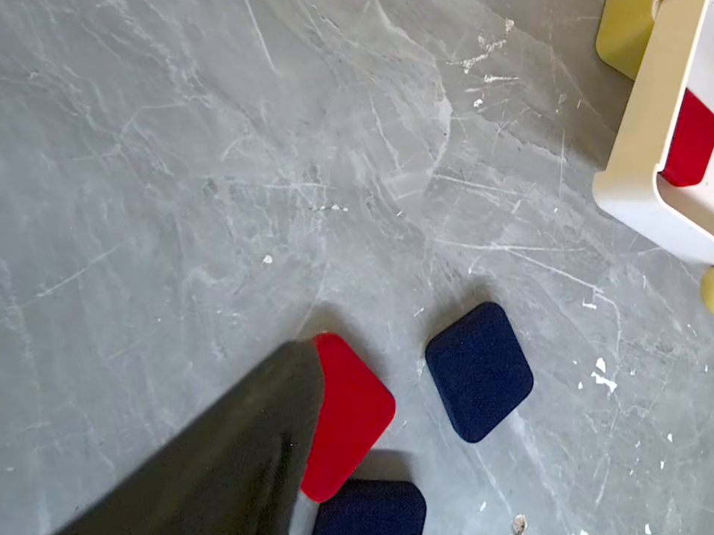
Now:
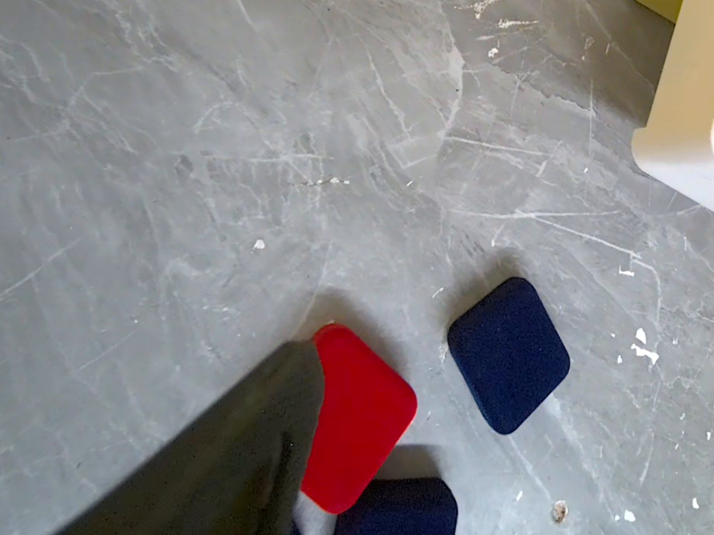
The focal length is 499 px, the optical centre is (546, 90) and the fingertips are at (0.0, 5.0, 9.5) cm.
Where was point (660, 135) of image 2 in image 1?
[612, 176]
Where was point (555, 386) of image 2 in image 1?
[519, 403]
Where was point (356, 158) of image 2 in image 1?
[355, 189]
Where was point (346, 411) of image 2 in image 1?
[334, 410]
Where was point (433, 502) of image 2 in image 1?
[404, 498]
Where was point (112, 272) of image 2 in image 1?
[144, 275]
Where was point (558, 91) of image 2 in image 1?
[534, 139]
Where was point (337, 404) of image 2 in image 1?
[327, 402]
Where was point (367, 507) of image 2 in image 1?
[347, 499]
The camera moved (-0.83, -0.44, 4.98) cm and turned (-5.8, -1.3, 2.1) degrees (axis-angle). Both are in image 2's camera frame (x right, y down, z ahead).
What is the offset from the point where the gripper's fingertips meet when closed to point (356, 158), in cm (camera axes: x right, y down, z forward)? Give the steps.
Same point in image 1: (355, 189)
Lens distortion: small
Corrected for the turn = (355, 189) rotated by (5.8, 1.3, -2.1) degrees = (373, 143)
Disparity in x = 373 - 356 = 17 px
Pixels from centre = 373 - 546 = -173 px
Depth = (focal length * move right - pixels from centre * move ahead) / disparity = (499 * (-0.83) - (-173) * 4.98) / 17 = (-414.17 - (-861.54)) / 17 = 447.37 / 17 = 26.3 cm
Right of the camera ~ -10.1 cm
Down from the camera ~ 3.4 cm
Offset = (right, down, depth) - fingertips = (-10.1, 3.4, 26.3) - (0.0, 5.0, 9.5) = (-10.1, -1.6, 16.8) cm
Between the fingers? no
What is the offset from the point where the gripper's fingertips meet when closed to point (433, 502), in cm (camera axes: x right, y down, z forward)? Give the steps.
Same point in image 1: (404, 498)
Lens distortion: small
Corrected for the turn = (404, 498) rotated by (5.8, 1.3, -2.1) degrees = (439, 422)
Disparity in y = 422 - 502 = -80 px
Pixels from centre = 422 - 90 = 332 px
Depth = (focal length * move down - pixels from centre * move ahead) / disparity = (499 * (-0.44) - 332 * 4.98) / (-80) = (-219.56 - 1653.36) / (-80) = -1872.92 / (-80) = 23.4 cm
Right of the camera ~ -5.4 cm
Down from the camera ~ 18.2 cm
Offset = (right, down, depth) - fingertips = (-5.4, 18.2, 23.4) - (0.0, 5.0, 9.5) = (-5.4, 13.2, 13.9) cm
Between the fingers? no
